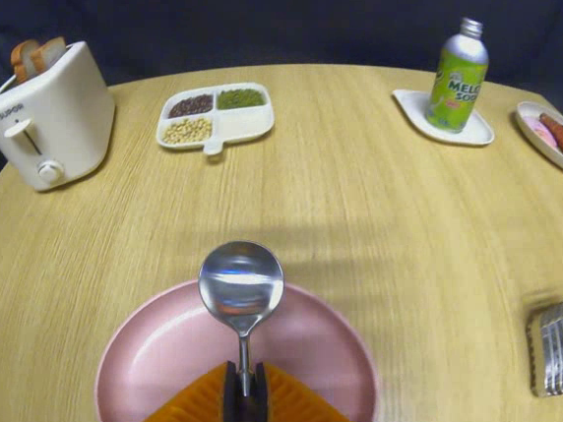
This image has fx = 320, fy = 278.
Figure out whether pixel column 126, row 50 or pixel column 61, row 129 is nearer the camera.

Should be pixel column 61, row 129.

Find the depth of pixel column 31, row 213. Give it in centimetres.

Depth: 33.2 centimeters.

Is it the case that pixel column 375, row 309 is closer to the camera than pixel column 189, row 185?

yes

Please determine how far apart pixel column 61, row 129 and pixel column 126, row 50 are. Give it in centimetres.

Around 44.6 centimeters, point to point.

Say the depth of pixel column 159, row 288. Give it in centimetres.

It's about 26.5 centimeters away.

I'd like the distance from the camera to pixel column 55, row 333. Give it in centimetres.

Close to 23.0 centimeters.

